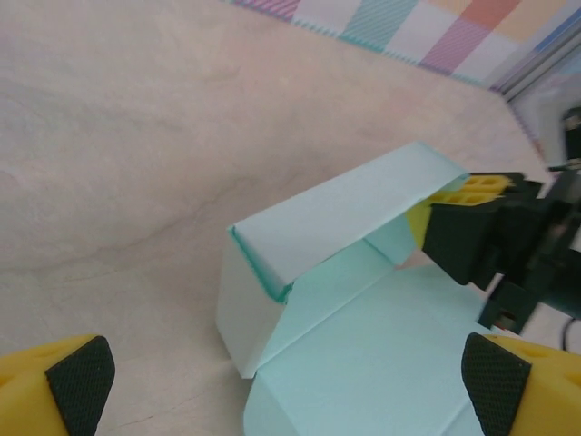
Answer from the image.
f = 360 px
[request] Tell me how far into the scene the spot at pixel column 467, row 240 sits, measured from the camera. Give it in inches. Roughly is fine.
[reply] 8 inches
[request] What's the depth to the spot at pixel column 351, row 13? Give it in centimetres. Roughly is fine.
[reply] 52 centimetres
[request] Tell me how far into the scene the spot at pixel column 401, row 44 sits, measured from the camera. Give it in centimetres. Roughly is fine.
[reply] 59 centimetres
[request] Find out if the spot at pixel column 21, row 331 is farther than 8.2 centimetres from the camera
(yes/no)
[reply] yes
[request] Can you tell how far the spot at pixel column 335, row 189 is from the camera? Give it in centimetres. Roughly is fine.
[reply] 19 centimetres
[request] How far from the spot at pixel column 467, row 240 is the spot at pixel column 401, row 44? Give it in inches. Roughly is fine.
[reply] 20 inches
